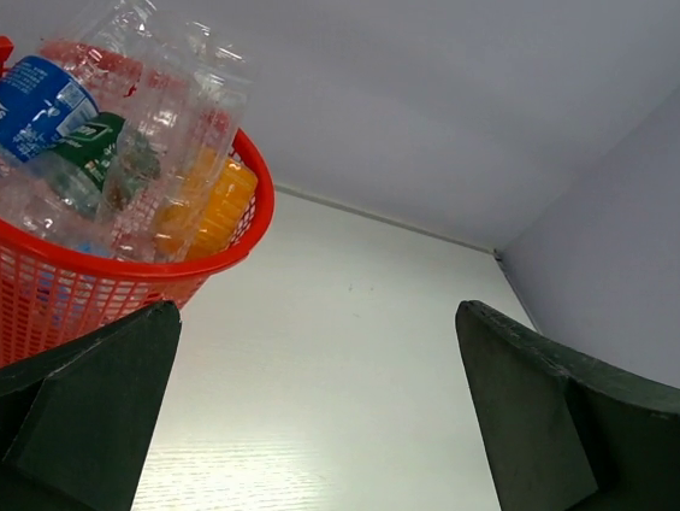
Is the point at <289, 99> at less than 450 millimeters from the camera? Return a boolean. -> False
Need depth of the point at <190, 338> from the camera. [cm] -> 51.4 centimeters
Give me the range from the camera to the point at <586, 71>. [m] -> 0.814 meters
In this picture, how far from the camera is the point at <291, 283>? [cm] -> 65.5 centimeters
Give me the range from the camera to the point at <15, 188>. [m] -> 0.299 meters
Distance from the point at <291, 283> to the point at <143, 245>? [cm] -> 33.1 centimeters
